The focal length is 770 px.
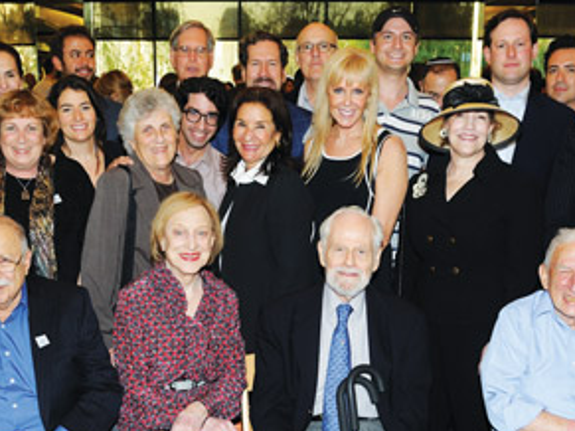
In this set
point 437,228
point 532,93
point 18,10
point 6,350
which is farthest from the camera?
point 18,10

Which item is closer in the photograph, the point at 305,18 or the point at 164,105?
the point at 164,105

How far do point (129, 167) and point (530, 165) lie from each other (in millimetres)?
1988

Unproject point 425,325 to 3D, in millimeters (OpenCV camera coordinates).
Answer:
(558, 447, 3138)

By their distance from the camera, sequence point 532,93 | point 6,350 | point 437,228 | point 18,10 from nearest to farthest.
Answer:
point 6,350 → point 437,228 → point 532,93 → point 18,10

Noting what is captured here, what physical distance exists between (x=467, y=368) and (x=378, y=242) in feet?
2.63

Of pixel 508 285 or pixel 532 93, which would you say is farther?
pixel 532 93

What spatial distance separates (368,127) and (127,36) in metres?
9.74

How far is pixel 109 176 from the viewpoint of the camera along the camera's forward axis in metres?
3.54

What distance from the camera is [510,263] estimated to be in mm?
3433

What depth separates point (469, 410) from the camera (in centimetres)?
351

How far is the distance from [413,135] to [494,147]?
43 centimetres

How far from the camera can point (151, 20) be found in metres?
12.7

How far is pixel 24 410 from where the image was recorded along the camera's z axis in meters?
2.92

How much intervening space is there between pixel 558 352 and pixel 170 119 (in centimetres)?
199

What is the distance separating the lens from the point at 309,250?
139 inches

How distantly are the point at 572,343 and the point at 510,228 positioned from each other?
0.62 meters

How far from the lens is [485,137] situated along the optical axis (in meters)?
3.46

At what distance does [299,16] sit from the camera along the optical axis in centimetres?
1291

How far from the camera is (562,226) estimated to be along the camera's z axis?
3.71 m

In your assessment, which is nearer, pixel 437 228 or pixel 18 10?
pixel 437 228

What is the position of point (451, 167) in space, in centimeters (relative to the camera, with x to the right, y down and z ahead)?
(74, -21, 357)

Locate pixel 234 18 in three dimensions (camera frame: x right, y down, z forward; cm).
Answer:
(-89, -319, 1289)
